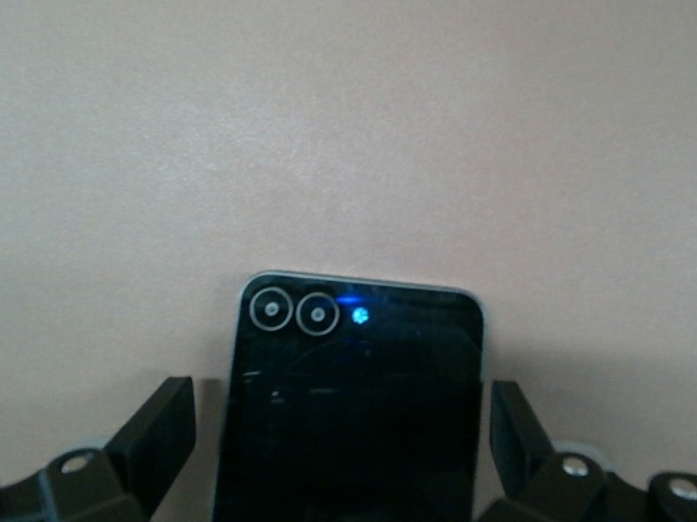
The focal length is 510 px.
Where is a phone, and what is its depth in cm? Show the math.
Position in the image: (353, 410)
Opposite edges: (228, 394), (478, 417)
Size in pixels = √((478 - 228)² + (417 - 394)²) = 251 px
Physical size ≈ 7.5 cm
Distance = focal length × physical size / size in pixels = 510 × 7.5 / 251 = 15.2 cm
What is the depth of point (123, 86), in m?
0.171
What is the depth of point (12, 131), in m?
0.169
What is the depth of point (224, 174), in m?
0.167
